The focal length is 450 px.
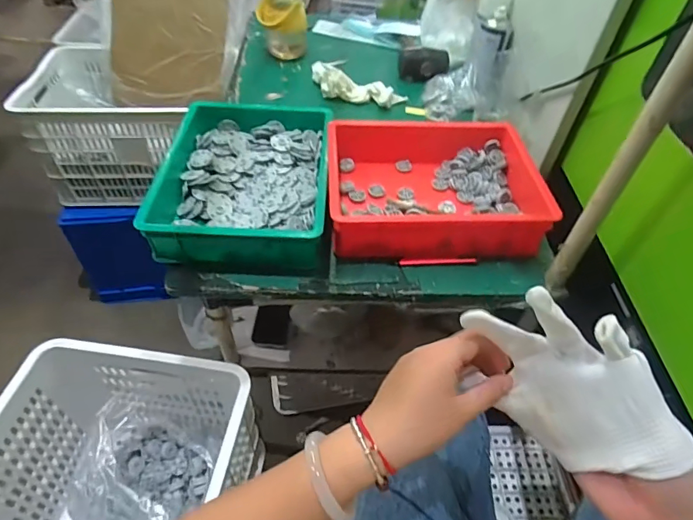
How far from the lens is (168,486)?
2.747 feet

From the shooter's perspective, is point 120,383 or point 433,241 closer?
point 433,241

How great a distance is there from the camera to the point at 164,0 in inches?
57.68

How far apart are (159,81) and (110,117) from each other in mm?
342

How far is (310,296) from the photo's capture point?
0.685m

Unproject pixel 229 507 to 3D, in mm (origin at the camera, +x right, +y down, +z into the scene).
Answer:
(-93, 195, 353)

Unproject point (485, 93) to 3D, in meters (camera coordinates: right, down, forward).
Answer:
(0.329, -0.393, 1.062)

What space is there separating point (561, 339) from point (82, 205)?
1.483 metres

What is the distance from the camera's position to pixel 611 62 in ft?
2.418

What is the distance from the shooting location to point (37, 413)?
2.523ft

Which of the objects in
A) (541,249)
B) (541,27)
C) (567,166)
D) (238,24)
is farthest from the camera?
(238,24)

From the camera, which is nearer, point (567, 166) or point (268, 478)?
point (268, 478)

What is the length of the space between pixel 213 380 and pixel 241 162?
39.4 centimetres

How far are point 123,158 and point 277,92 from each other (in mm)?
523

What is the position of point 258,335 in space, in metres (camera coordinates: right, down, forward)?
(-0.179, 0.155, 0.916)

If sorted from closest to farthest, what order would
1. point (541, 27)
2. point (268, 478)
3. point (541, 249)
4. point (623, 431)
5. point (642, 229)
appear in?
point (623, 431) < point (268, 478) < point (642, 229) < point (541, 249) < point (541, 27)

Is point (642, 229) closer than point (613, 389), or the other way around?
point (613, 389)

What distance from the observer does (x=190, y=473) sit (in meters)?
0.855

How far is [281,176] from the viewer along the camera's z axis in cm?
82.1

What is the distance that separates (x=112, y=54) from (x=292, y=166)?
1064 mm

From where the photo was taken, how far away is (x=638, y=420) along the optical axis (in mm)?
307

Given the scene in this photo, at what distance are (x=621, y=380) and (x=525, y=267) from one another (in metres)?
0.431

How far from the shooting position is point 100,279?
5.272 ft
